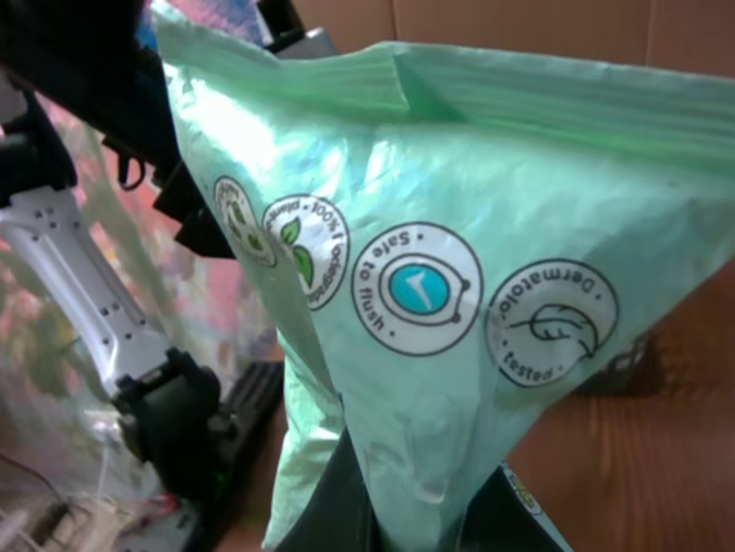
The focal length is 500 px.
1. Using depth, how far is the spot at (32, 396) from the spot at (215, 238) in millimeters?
1620
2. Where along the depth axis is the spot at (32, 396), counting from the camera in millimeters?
1543
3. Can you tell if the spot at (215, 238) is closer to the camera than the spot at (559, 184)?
No.
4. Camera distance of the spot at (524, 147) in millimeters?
69
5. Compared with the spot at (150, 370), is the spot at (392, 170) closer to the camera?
Yes.
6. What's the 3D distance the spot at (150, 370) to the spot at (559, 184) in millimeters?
465
